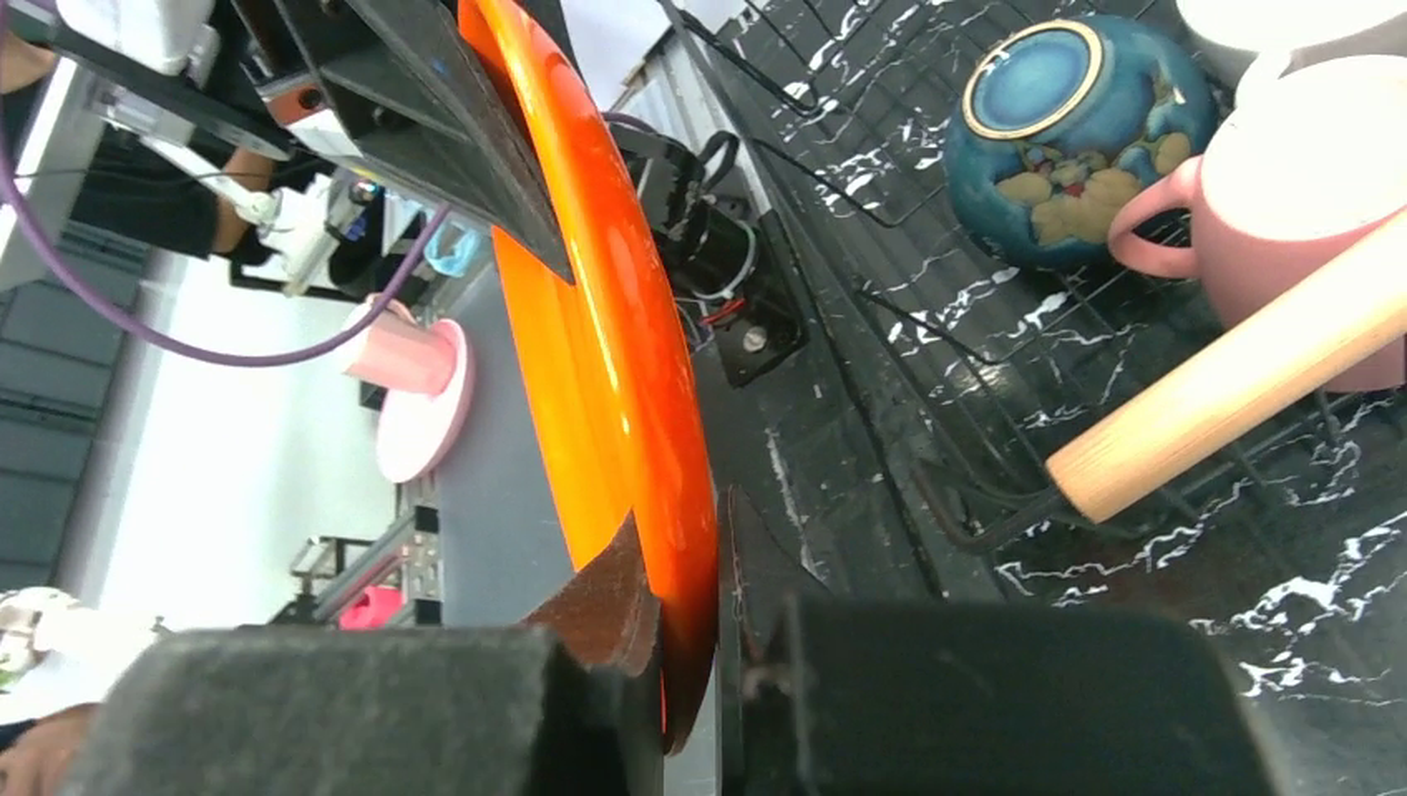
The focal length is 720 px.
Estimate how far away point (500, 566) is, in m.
0.682
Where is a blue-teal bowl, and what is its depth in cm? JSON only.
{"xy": [1087, 108], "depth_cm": 30.0}
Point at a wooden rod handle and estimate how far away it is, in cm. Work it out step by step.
Location: (1336, 315)
Opposite edges: (1223, 336), (1276, 412)
Apparent span = sqrt((1276 - 1223)^2 + (412 - 336)^2) = 93 px
Real span ≈ 1.8 cm
Distance from the camera = focal length * real span / apparent span = 720 * 1.8 / 93 = 13.9 cm
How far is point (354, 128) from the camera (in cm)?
17.9
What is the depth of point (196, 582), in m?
2.146
